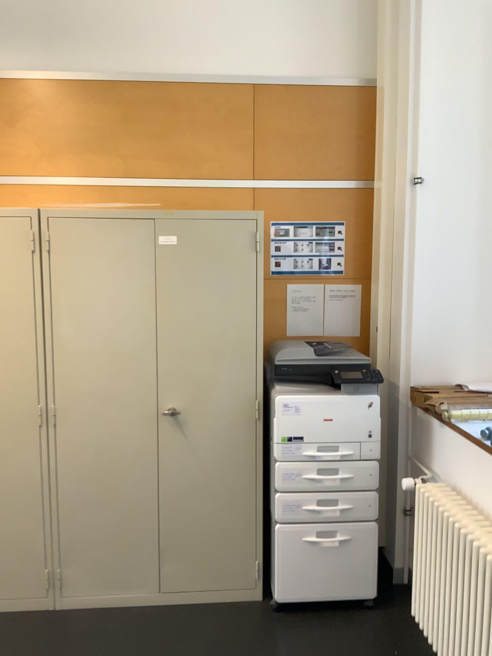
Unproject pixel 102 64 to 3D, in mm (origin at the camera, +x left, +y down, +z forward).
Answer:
(756, -1363, 2908)

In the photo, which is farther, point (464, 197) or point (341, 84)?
point (341, 84)

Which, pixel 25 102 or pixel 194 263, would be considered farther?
pixel 25 102

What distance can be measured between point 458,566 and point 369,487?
690 mm

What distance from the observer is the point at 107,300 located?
253 cm

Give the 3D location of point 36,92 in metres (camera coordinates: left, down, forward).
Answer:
(1.11, -1.21, 2.90)

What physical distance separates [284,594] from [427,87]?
2530 millimetres

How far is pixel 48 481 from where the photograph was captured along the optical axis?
2.59 meters

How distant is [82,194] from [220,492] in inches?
67.7

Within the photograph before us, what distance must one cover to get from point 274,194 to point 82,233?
111cm

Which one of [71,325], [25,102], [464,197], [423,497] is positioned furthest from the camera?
[25,102]

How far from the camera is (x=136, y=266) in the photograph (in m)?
2.52

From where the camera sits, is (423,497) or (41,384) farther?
(41,384)

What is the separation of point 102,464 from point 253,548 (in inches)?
33.4

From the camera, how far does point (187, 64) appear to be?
9.67 feet

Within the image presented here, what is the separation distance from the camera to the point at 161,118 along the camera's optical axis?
9.70ft

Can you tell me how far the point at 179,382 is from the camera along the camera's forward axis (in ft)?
8.50

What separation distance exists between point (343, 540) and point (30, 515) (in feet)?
4.87

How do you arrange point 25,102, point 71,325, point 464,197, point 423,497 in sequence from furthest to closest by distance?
point 25,102 → point 464,197 → point 71,325 → point 423,497

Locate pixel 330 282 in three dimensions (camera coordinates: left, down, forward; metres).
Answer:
(-0.49, -0.22, 3.11)

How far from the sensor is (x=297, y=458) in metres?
2.54

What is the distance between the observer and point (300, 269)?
3086 mm

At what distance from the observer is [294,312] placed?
3109 millimetres
